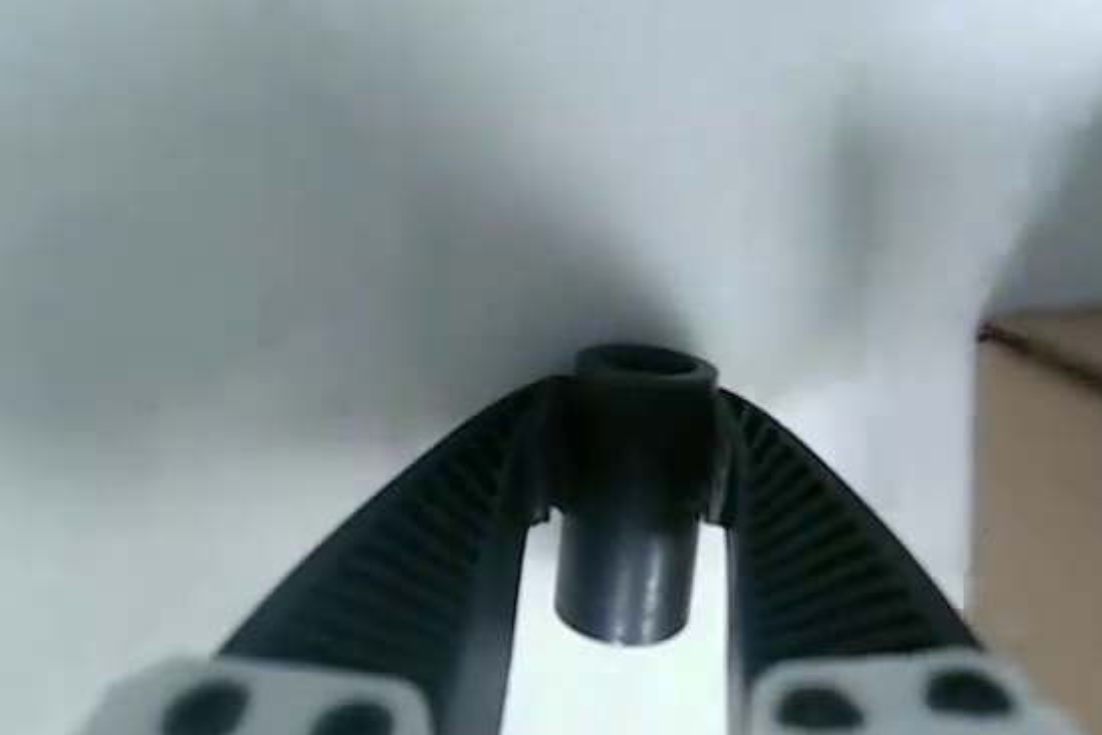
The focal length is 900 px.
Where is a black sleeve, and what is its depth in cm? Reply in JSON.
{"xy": [637, 499], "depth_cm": 12.9}
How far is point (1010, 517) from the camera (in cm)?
15.9
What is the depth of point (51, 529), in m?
0.15
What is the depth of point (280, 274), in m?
0.14
